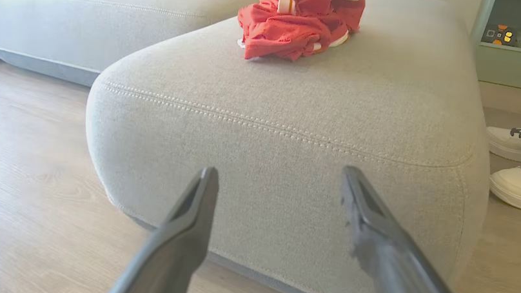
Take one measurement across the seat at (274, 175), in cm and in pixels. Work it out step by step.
True span ≈ 55.2 cm
Edge pixels: (116, 206), (485, 134)
Apparent span = sqrt((485 - 116)^2 + (206 - 134)^2) = 376 px
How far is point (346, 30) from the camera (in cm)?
50.0
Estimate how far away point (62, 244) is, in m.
0.59
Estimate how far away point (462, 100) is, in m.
0.40
